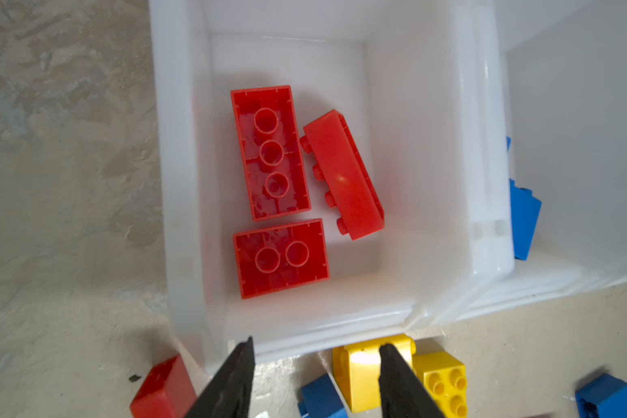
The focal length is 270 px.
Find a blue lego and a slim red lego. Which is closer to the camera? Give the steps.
Blue lego: pixel (605, 404), depth ≈ 21.4 cm
Slim red lego: pixel (264, 115), depth ≈ 14.5 cm
Compare the depths: 14.5 < 21.4
Closer to the camera: slim red lego
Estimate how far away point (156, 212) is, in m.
0.153
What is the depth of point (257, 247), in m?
0.144
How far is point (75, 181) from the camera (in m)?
0.144
